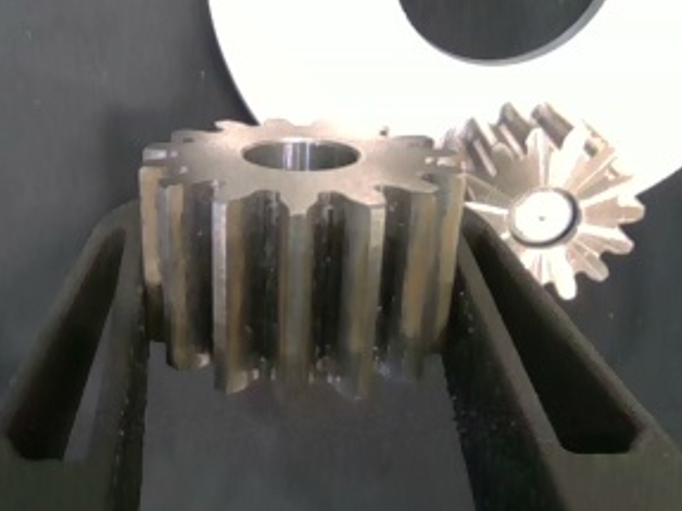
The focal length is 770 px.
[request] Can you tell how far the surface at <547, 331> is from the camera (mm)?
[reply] Along the camera's viewing axis, the surface at <547, 331> is 94 millimetres out.
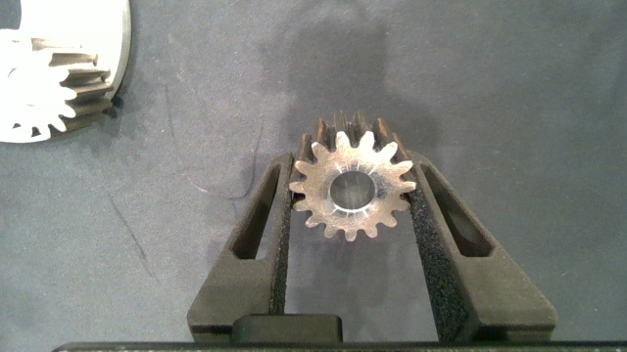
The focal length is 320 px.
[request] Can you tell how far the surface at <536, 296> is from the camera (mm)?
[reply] Along the camera's viewing axis, the surface at <536, 296> is 66 millimetres out.
